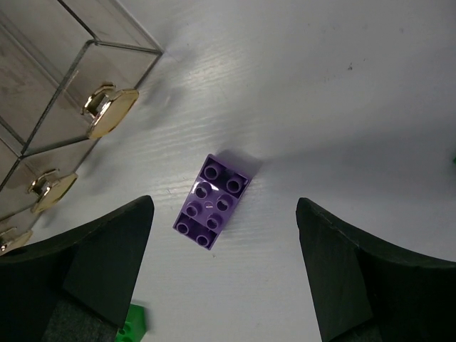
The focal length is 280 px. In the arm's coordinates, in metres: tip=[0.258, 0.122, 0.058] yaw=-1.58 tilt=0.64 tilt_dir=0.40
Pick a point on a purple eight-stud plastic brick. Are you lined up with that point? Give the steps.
Purple eight-stud plastic brick: pixel (211, 201)
Going straight down, the gripper lands at: (240, 184)
Error right in the image ~ -0.020 m
Error up in the image ~ -0.013 m
Image right, in the arm's axes = (cos(yaw), sin(yaw)) = (cos(-1.58), sin(-1.58)) = (-0.009, -1.000)
Image up, in the arm's axes = (-sin(yaw), cos(yaw)) = (1.000, -0.009)
Move = error right * image right + error up * image up = -0.020 * (-0.009, -1.000) + (-0.013) * (1.000, -0.009) = (-0.013, 0.020) m
Target = tip + move = (0.258, 0.122) + (-0.013, 0.020) = (0.245, 0.142) m
Distance to move = sqrt((-0.013)**2 + 0.020**2) = 0.024 m
Lined up (within 0.02 m)? 0.024 >= 0.02, so no
